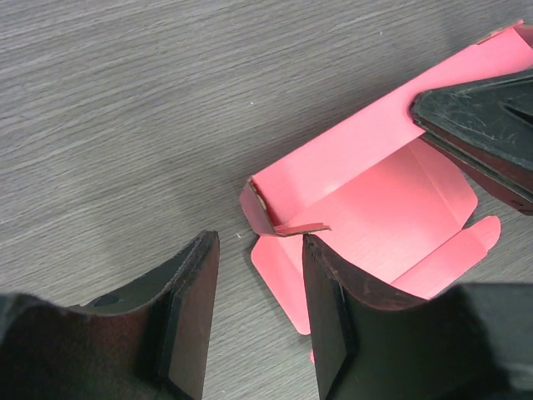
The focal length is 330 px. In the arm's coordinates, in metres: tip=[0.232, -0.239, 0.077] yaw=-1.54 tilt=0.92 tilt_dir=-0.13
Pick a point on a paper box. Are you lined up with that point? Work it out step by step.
Paper box: pixel (381, 197)
Spot straight below the gripper: (241, 232)
Gap right in the image ~ 0.097 m
Gap up in the image ~ 0.023 m
Image right, in the arm's axes = (cos(yaw), sin(yaw)) = (cos(-1.54), sin(-1.54)) = (0.031, -1.000)
Image up, in the arm's axes = (-sin(yaw), cos(yaw)) = (1.000, 0.031)
Move = gap right * image right + gap up * image up = 0.097 * (0.031, -1.000) + 0.023 * (1.000, 0.031) = (0.026, -0.096) m
New position = tip + move = (0.232, -0.239) + (0.026, -0.096) = (0.258, -0.335) m
Length of the move = sqrt(0.026**2 + (-0.096)**2) = 0.099 m
Lined up (within 0.02 m)? 0.099 >= 0.02, so no
